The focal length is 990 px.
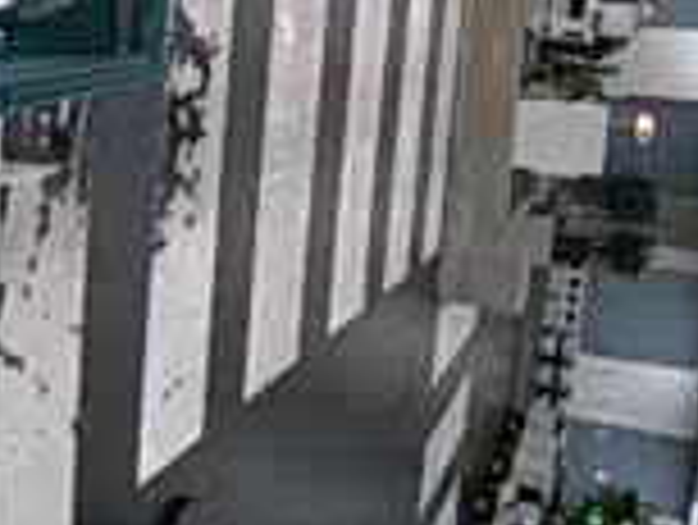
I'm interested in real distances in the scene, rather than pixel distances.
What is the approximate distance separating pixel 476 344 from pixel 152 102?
6967 mm

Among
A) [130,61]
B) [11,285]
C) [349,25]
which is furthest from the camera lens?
[349,25]

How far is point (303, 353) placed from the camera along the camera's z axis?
3.89 meters

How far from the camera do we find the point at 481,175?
7140mm

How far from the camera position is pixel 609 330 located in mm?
15548

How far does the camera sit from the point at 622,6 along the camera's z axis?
9.50m

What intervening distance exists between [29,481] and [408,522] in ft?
16.24

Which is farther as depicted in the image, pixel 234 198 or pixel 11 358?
pixel 234 198

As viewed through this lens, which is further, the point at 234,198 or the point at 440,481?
the point at 440,481

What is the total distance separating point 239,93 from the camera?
288.7 cm

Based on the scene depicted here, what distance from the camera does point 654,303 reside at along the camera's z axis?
15319 mm

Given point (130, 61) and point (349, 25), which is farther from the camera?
point (349, 25)

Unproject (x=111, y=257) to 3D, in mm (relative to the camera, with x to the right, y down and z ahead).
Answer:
(-555, -12, 2278)

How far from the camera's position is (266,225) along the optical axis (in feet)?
10.78

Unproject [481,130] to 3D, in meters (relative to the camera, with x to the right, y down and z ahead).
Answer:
(0.914, -0.942, 7.019)

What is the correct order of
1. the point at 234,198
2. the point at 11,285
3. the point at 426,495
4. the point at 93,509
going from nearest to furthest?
1. the point at 11,285
2. the point at 93,509
3. the point at 234,198
4. the point at 426,495

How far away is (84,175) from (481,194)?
5325 millimetres

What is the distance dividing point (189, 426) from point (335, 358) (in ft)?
5.03

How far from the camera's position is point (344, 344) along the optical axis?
4499 millimetres

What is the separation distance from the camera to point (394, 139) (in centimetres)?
485.0

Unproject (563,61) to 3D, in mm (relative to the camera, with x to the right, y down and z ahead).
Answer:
(2189, -2088, 10295)

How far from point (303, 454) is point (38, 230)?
233.5 cm

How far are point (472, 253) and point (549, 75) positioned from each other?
3510mm
